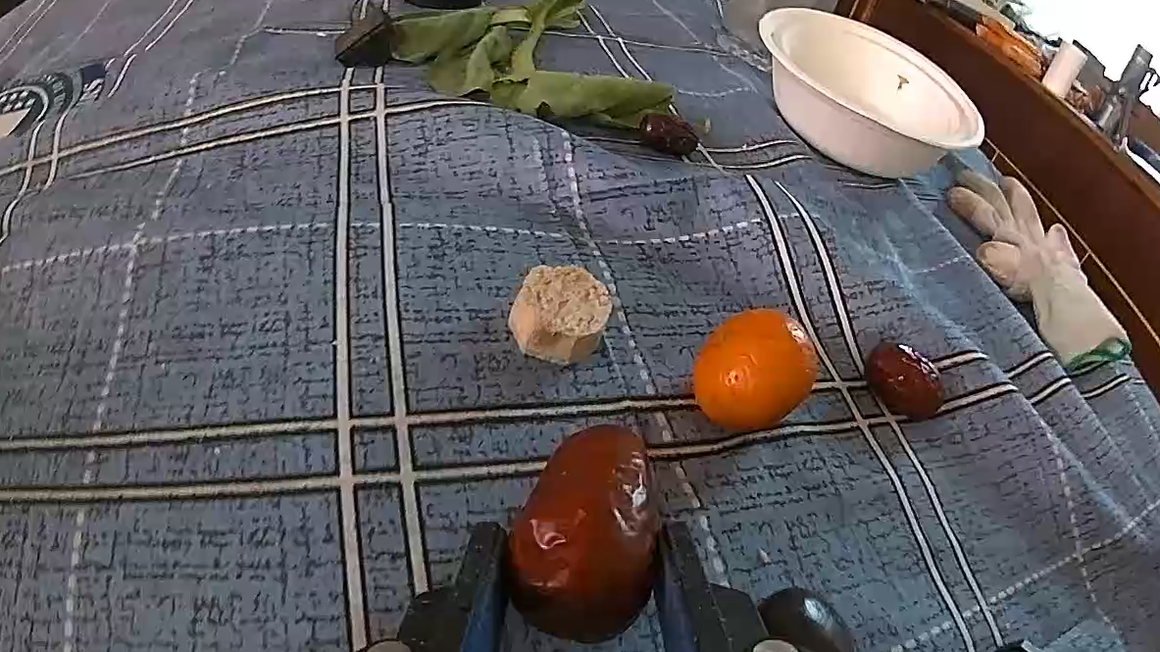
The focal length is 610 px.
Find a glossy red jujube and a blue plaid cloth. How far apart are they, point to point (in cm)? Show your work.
Glossy red jujube: pixel (581, 543), depth ≈ 10.4 cm
Blue plaid cloth: pixel (200, 277), depth ≈ 15.5 cm
Gap across the image ≈ 13.0 cm
Depth gap = 15.5 - 10.4 = 5.1 cm
Total distance = sqrt(gap across the image^2 + depth gap^2) = sqrt(13.0^2 + 5.1^2) = 14.0 cm
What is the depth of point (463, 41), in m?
0.286
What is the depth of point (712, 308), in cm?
19.8
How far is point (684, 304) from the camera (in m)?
0.195
